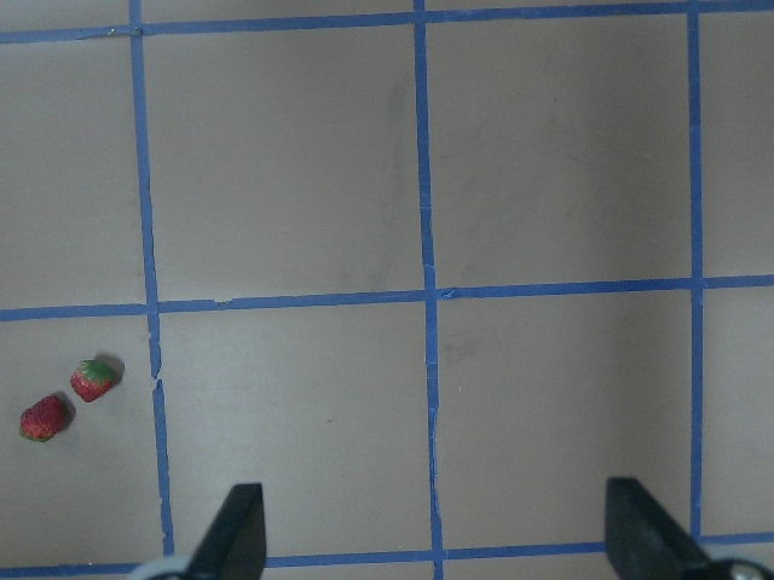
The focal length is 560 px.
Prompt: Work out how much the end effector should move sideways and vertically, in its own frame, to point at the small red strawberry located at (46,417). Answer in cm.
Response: Left by 30.5 cm / down by 8.1 cm

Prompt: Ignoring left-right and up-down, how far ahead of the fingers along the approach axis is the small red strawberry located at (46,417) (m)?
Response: 0.303 m

